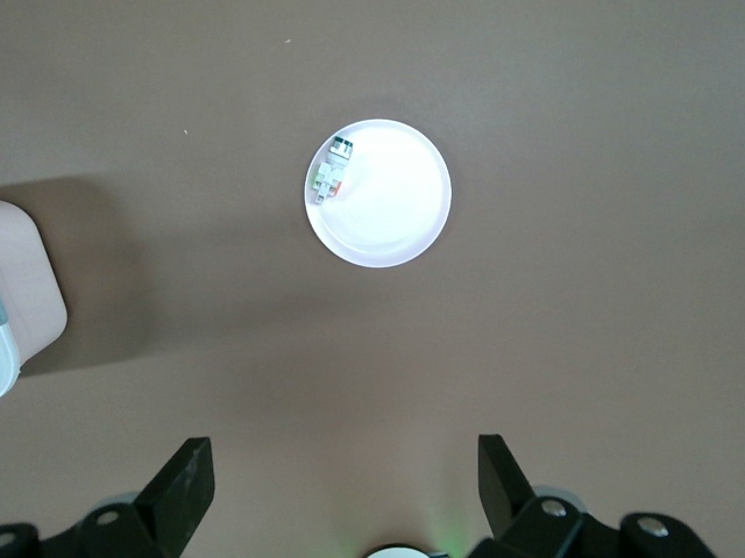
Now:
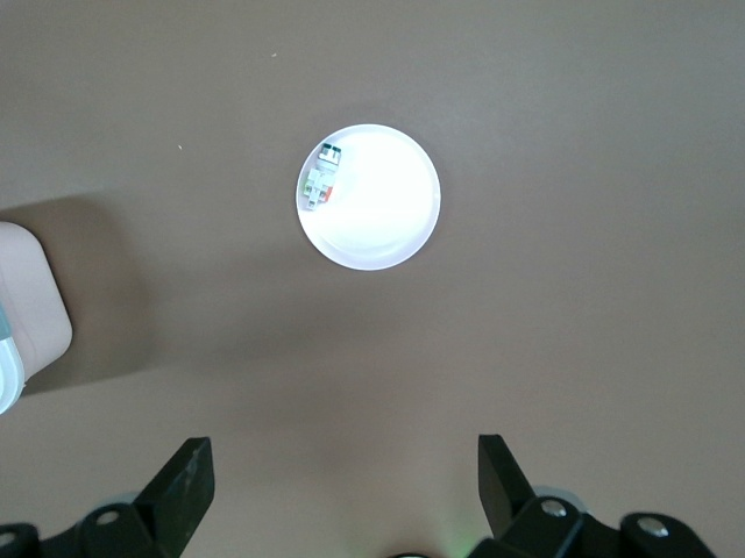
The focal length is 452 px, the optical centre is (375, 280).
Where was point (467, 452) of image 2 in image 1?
[460, 448]
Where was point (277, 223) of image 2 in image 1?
[283, 215]
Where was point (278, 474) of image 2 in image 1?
[273, 464]
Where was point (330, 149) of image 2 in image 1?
[341, 143]
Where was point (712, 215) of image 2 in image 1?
[716, 228]
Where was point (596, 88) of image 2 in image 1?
[613, 95]
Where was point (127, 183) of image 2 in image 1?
[129, 165]
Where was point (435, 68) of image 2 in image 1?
[454, 64]
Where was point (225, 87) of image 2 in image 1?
[235, 72]
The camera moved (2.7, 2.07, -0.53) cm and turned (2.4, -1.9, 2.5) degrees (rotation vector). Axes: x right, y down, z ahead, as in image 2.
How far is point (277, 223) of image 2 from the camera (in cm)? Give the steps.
In image 1: (283, 215)
Lens distortion: small
Corrected for the turn = (283, 215) rotated by (-2.4, 1.9, -2.5) degrees = (297, 238)
Parallax in x = 297 - 277 = 20 px
Pixels from centre = 297 - 375 = -78 px
Depth = (focal length * move right - pixels from centre * move ahead) / parallax = (452 * 2.7 - (-78) * (-0.53)) / 20 = (1220.4 - 41.34) / 20 = 1179.06 / 20 = 59.0 cm
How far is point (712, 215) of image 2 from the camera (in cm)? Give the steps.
In image 1: (716, 228)
Lens distortion: small
Corrected for the turn = (716, 228) rotated by (-2.4, 1.9, -2.5) degrees = (736, 231)
Parallax in x = 736 - 712 = 24 px
Pixels from centre = 736 - 375 = 361 px
Depth = (focal length * move right - pixels from centre * move ahead) / parallax = (452 * 2.7 - 361 * (-0.53)) / 24 = (1220.4 - (-191.33)) / 24 = 1411.73 / 24 = 58.8 cm
